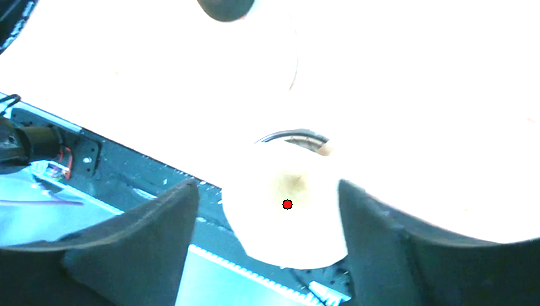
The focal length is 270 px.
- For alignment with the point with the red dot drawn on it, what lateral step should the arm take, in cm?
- right 2.1 cm
